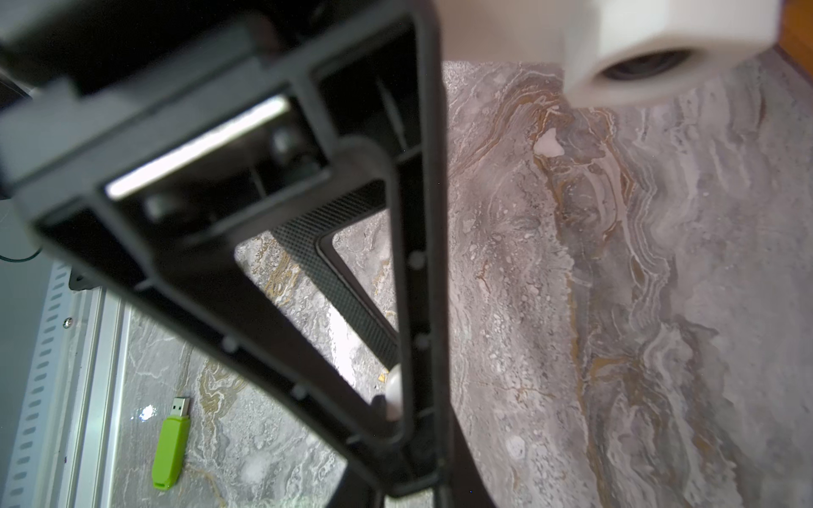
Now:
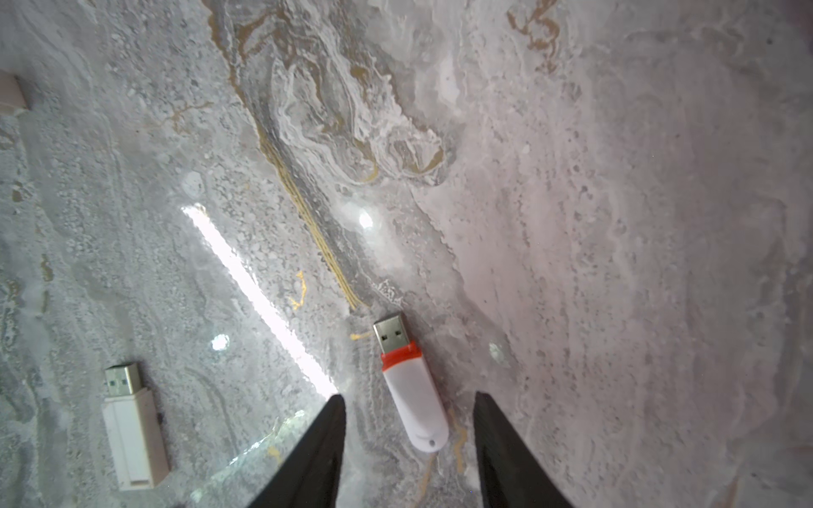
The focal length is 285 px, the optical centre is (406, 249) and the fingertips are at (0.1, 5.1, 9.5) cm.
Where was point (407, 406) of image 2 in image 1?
out of view
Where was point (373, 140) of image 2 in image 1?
out of view
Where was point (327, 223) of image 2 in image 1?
out of view
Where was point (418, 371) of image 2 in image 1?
out of view
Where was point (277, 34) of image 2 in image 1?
[627, 377]
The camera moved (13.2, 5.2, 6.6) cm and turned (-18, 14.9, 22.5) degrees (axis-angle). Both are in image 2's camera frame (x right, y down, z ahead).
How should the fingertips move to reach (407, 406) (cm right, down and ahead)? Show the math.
Match in image 1: out of view, so can't triangulate
Estimated depth ≈ 11.8 cm
Right of the camera ≈ 0.0 cm
Down from the camera ≈ 6.1 cm
Offset = (right, down, depth) - fingertips = (0.0, 6.1, 11.8) - (0.1, 5.1, 9.5) = (-0.1, 1.0, 2.3) cm
Between the fingers? no
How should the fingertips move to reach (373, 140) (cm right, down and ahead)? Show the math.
Match in image 1: out of view, so can't triangulate
Estimated depth ≈ 11.7 cm
Right of the camera ≈ -1.4 cm
Down from the camera ≈ -4.2 cm
Offset = (right, down, depth) - fingertips = (-1.4, -4.2, 11.7) - (0.1, 5.1, 9.5) = (-1.5, -9.3, 2.2) cm
Between the fingers? no
